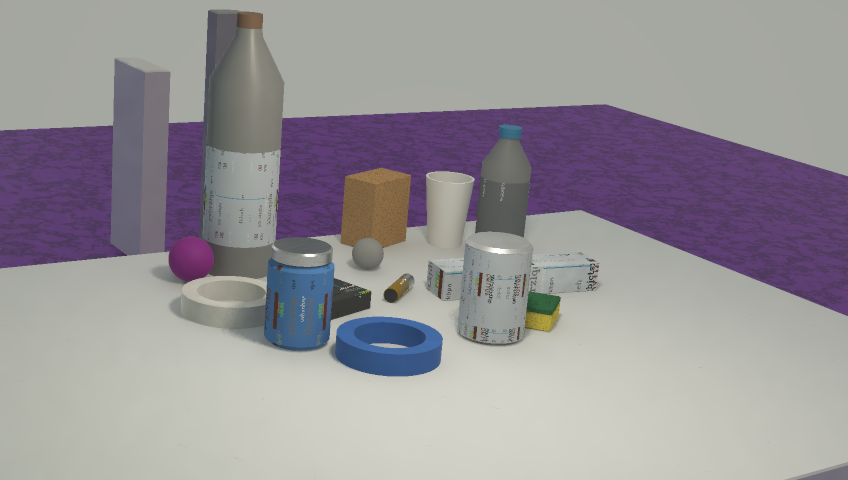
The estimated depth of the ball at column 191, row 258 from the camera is 156cm.
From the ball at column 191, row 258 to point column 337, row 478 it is 50cm.
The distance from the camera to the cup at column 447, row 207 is 179cm.
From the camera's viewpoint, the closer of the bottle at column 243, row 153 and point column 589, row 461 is point column 589, row 461.
